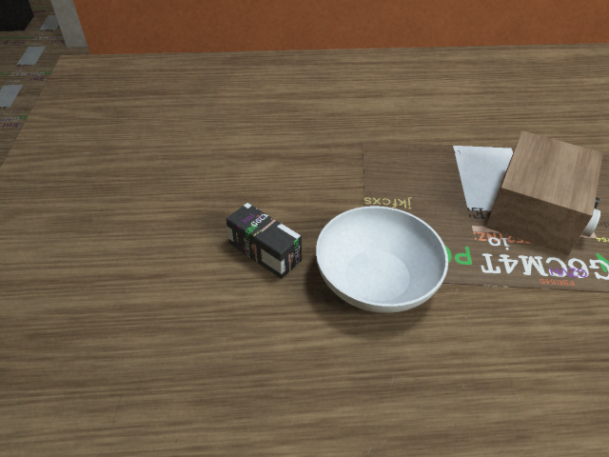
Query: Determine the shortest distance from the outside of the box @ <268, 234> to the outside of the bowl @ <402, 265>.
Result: 1.5 centimetres
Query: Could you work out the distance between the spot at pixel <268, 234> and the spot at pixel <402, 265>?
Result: 12.7 centimetres
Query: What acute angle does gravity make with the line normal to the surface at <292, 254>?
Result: 90°
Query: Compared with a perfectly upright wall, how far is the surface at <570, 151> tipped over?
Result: 90°
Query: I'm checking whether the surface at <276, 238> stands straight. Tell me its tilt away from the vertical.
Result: 90°
